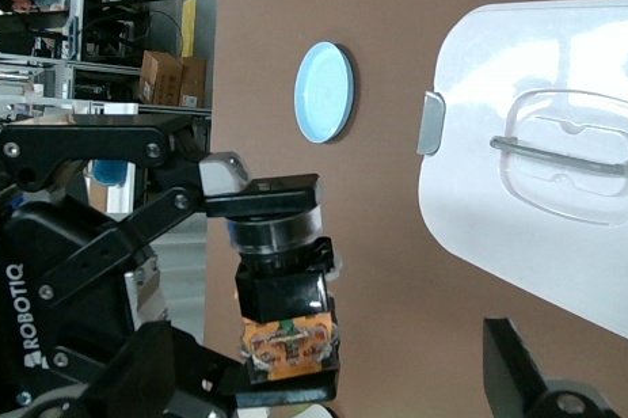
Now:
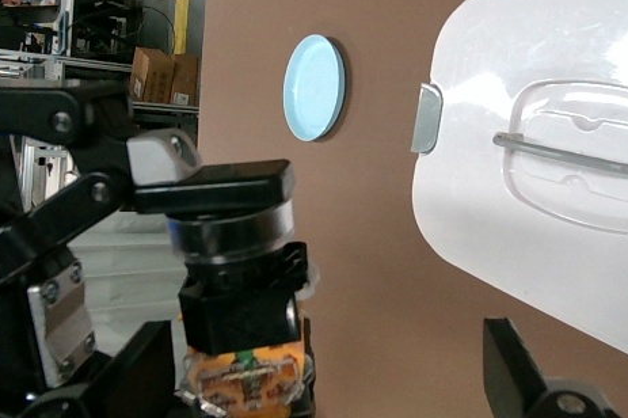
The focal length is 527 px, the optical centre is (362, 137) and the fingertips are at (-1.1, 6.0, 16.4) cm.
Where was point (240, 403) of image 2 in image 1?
[283, 360]
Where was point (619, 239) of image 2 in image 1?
[600, 230]
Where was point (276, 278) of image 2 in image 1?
[309, 265]
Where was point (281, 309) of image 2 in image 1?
[314, 288]
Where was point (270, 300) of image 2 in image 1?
[306, 281]
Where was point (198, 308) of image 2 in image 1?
[251, 288]
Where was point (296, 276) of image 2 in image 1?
[324, 263]
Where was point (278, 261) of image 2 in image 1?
[310, 251]
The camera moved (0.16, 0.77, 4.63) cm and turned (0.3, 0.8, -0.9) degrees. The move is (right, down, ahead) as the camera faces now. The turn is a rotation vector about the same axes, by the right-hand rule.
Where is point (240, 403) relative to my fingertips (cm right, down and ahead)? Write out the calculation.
Same point in image 1: (283, 360)
Lens distortion: small
With the camera's turn undone = (283, 360) rotated by (-0.3, -0.8, 0.9) degrees = (272, 362)
Disparity in y = 362 - 403 = -41 px
Pixels from centre = 362 - 137 = 225 px
Depth = (focal length · move down - pixels from centre · move ahead) / disparity = (527 · 0.77 - 225 · 4.63) / (-41) = (405.79 - 1041.75) / (-41) = -635.96 / (-41) = 15.5 cm
Right of the camera = (x - centre x) · depth / focal length = (240 - 362) · 15.5 / 527 = -3.6 cm
Down from the camera = (y - centre y) · depth / focal length = (403 - 137) · 15.5 / 527 = 7.8 cm
From the fingertips = (right, down, depth) - fingertips = (-3.6, 7.8, 15.5) - (-1.1, 6.0, 16.4) = (-2.5, 1.8, -0.9) cm
If I closed now, would that point be between the fingertips? maybe
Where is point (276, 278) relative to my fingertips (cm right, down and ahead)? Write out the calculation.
Same point in image 1: (309, 265)
Lens distortion: small, but the parallax is too slight for a reliable depth
Estimated depth ≈ 15.0 cm
Right of the camera = (x - centre x) · depth / focal length = (276 - 362) · 15.0 / 527 = -2.4 cm
Down from the camera = (y - centre y) · depth / focal length = (278 - 137) · 15.0 / 527 = 4.0 cm
From the fingertips = (right, down, depth) - fingertips = (-2.4, 4.0, 15.0) - (-1.1, 6.0, 16.4) = (-1.3, -2.0, -1.4) cm
If I closed now, would that point be between the fingertips? no
